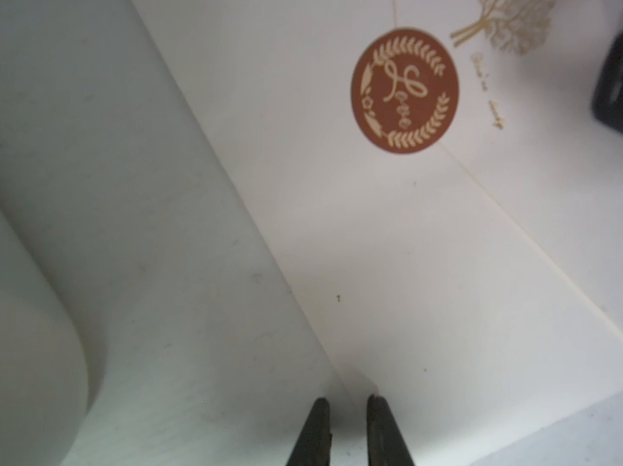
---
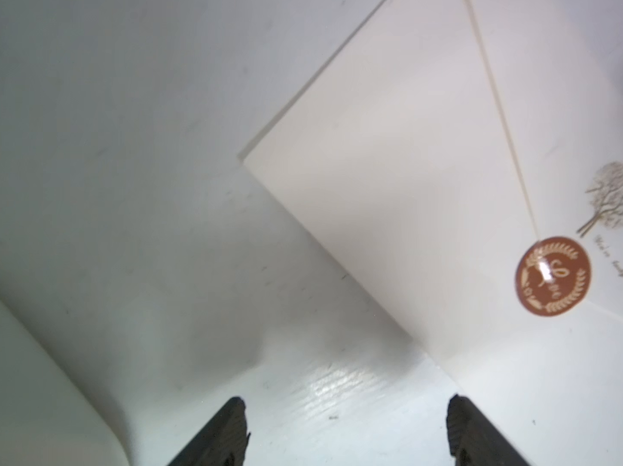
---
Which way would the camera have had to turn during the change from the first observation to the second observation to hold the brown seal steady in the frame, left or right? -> right
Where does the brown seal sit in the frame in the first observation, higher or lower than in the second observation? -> higher
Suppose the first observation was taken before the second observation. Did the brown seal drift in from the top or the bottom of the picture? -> the top
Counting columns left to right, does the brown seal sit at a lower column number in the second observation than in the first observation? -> no
